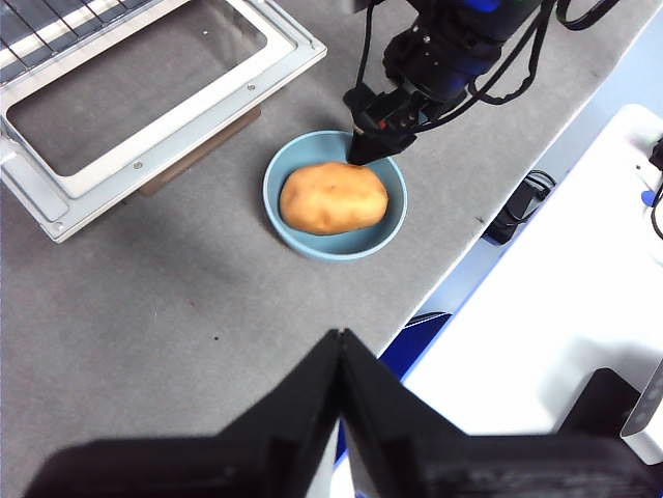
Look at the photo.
Say which is nearer to the lens: the point at column 87, row 22 or the point at column 394, row 102. The point at column 394, row 102, I think.
Say which is nearer to the lens: the point at column 59, row 106 or the point at column 639, row 132. The point at column 59, row 106, I think.
I'm wondering how far the point at column 550, row 248 is from the point at column 639, row 132. In meters, please. The distance is about 0.184 m.
How far into the scene is the point at column 337, row 134, counting from the camera? In meters, please. Approximately 0.415 m.
distance from the point at column 34, row 106 to the point at column 394, row 102? In meters, please. My estimate is 0.336 m.
